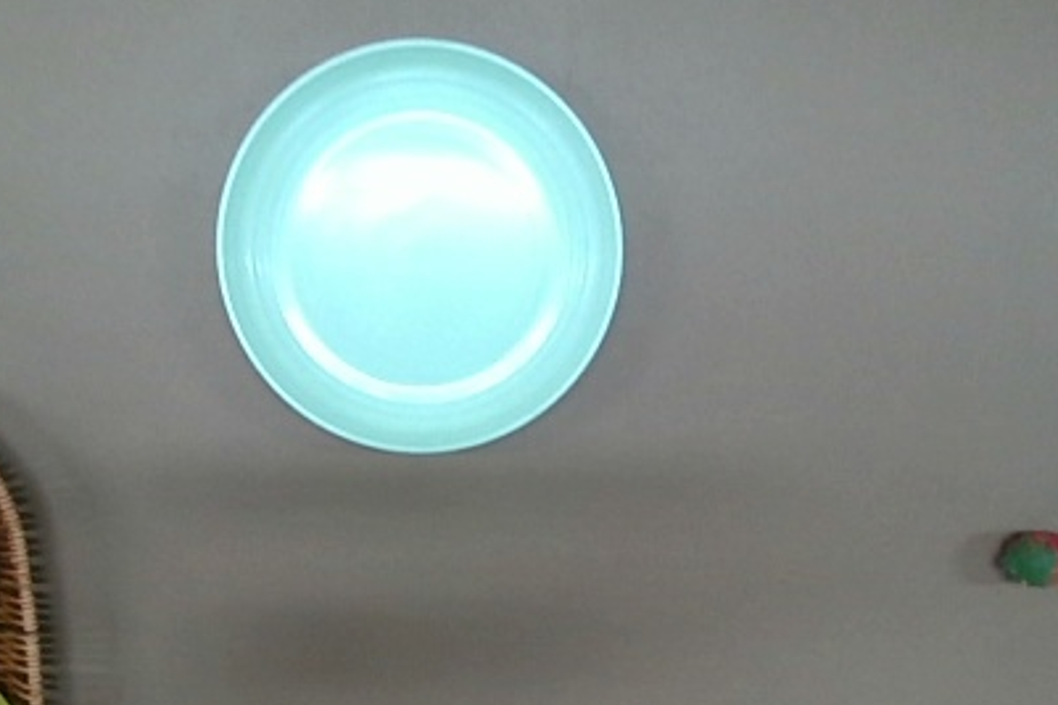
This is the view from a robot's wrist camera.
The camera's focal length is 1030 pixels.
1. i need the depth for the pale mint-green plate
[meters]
0.516 m
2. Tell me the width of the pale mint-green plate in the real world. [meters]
0.199 m
